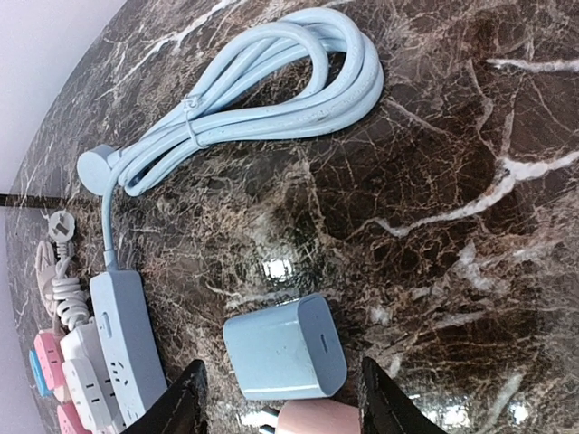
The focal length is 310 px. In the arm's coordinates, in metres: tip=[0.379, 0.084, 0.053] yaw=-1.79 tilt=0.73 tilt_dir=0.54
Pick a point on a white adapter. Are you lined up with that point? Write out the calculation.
White adapter: at (125, 332)
Going straight down, the gripper lands at: (306, 358)
Error right in the image ≈ -0.136 m
Error up in the image ≈ -0.018 m (measured parallel to the ground, though from here the point appears above the landing spot)
Image right, in the arm's axes = (cos(yaw), sin(yaw)) = (cos(-1.79), sin(-1.79)) = (-0.217, -0.976)
Image up, in the arm's axes = (-sin(yaw), cos(yaw)) = (0.976, -0.217)
Move = error right * image right + error up * image up = -0.136 * (-0.217, -0.976) + (-0.018) * (0.976, -0.217) = (0.012, 0.137) m
New position = tip + move = (0.379, 0.084) + (0.012, 0.137) = (0.391, 0.221) m
Length of the move = sqrt(0.012^2 + 0.137^2) = 0.138 m
Lined up (within 0.02 m)? 0.138 >= 0.02, so no
